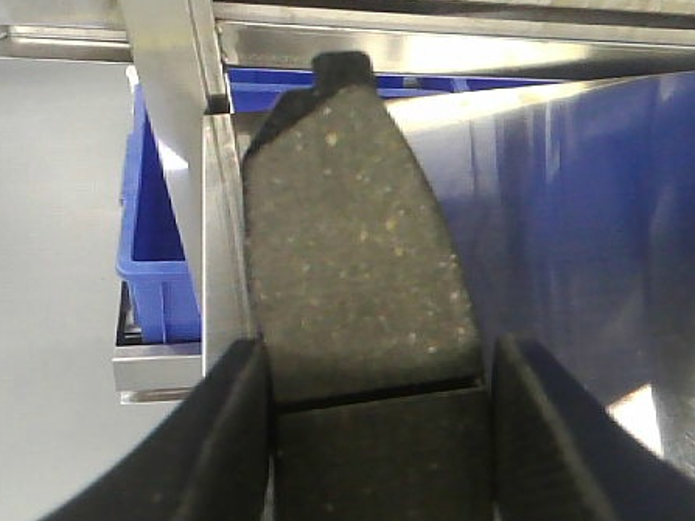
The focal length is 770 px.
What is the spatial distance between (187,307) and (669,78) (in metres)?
0.578

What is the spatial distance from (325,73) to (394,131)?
0.053 ft

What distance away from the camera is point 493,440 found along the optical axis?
0.111 m

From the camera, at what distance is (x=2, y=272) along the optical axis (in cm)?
148.8

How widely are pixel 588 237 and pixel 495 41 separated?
7.80 inches

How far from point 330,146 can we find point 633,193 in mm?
469

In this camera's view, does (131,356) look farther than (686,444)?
Yes

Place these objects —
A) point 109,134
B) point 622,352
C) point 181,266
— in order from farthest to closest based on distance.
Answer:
point 109,134, point 181,266, point 622,352

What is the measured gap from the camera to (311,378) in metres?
0.109

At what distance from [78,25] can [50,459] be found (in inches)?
33.50

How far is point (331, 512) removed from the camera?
112 mm

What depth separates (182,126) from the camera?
613mm

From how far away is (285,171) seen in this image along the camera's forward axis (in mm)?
120

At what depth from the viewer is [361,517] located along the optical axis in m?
0.113

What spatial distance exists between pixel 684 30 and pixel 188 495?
2.285ft

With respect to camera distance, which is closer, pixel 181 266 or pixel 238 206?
pixel 238 206

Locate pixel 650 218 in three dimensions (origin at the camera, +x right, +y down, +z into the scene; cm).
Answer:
(21.0, -2.9, 52.3)

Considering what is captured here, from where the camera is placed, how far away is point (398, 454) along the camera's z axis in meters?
0.110

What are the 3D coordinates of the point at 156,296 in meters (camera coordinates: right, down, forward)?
(-0.217, 0.040, 0.893)

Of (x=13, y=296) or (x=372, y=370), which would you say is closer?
(x=372, y=370)

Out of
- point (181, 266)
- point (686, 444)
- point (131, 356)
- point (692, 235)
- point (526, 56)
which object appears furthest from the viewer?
point (131, 356)

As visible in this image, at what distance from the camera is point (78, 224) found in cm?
156.9

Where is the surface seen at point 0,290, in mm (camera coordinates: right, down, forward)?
(-636, 52, 1459)
